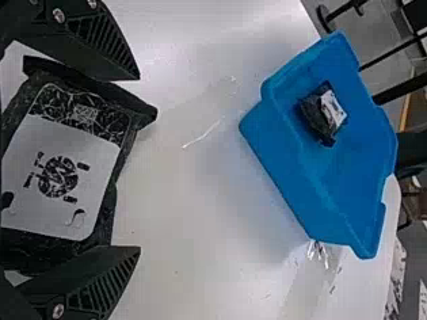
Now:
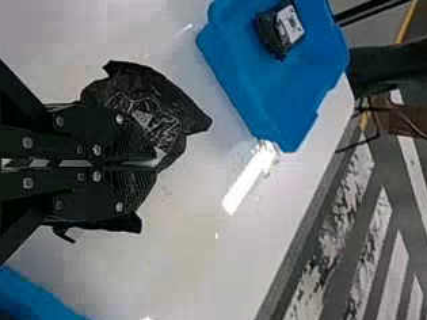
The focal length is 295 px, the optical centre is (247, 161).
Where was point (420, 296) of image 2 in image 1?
out of view
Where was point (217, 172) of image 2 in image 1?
[274, 292]
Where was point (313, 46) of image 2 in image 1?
[355, 130]
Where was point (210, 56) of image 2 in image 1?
[258, 142]
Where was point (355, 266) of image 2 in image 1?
out of view
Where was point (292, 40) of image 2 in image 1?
[337, 123]
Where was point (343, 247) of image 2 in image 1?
out of view
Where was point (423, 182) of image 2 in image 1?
out of view
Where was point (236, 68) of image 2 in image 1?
[296, 153]
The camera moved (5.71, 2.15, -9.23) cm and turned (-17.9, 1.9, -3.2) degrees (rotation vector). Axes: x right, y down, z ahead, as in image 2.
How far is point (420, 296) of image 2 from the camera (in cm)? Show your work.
Match in image 1: out of view, so can't triangulate
Depth ≈ 408.7 cm
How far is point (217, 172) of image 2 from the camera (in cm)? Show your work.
Match in image 1: (274, 292)
Lens distortion: small
Without the rotation = (274, 292) rotated by (17.9, -1.9, 3.2) degrees = (258, 193)
Parallax in x = 258 − 217 = 41 px
Pixels from centre = 258 − 247 = 11 px
Depth = (focal length × move right − pixels from centre × move ahead) / parallax = (295 × 5.71 − 11 × (-9.23)) / 41 = (1684.45 − (-101.53)) / 41 = 1785.98 / 41 = 43.6 cm
